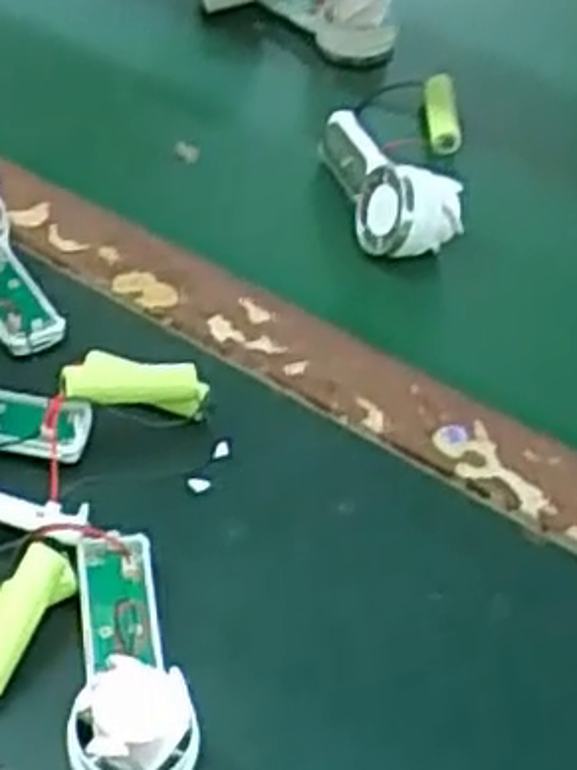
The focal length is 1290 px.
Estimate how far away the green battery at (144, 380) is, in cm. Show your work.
Edge pixels: (61, 370), (208, 394)
Real size ≈ 5.6 cm
Apparent size = √((208 - 61)² + (394 - 370)²) = 149 px
Distance from the camera = focal length × real size / apparent size = 1290 × 5.6 / 149 = 48.5 cm
